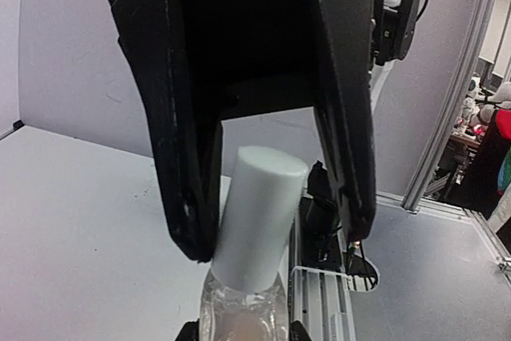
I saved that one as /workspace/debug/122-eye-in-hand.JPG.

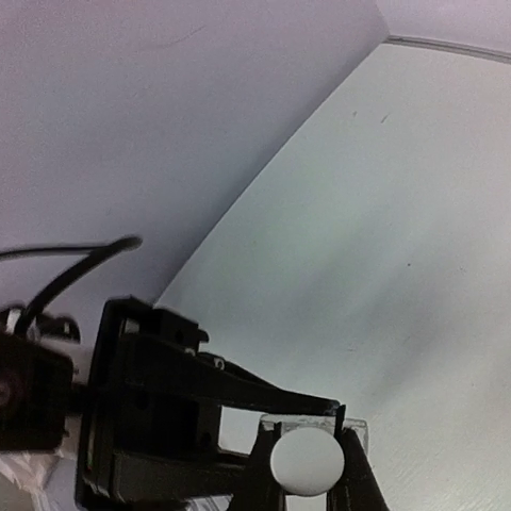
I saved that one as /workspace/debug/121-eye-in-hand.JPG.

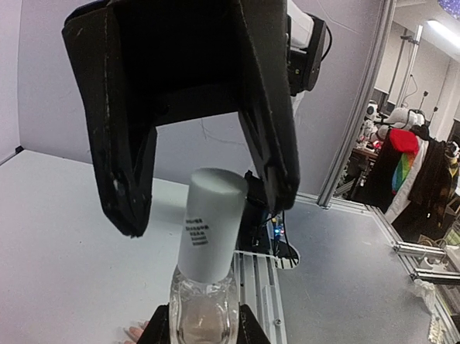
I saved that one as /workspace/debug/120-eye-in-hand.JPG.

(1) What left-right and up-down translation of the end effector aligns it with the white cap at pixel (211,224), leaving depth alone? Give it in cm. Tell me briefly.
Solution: Move 0.1 cm right and 4.8 cm up.
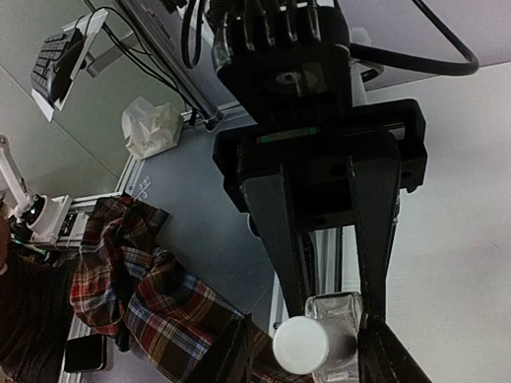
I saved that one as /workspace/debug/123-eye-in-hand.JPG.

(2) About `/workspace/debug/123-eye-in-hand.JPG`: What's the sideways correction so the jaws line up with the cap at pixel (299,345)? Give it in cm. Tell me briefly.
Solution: Maybe 0.4 cm left.
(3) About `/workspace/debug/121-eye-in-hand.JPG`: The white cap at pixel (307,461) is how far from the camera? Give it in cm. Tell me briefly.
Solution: Roughly 6.9 cm.
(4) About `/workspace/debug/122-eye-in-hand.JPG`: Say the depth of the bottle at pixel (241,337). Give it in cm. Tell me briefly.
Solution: About 6.9 cm.
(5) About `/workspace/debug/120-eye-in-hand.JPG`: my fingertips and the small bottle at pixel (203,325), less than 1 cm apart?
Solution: No.
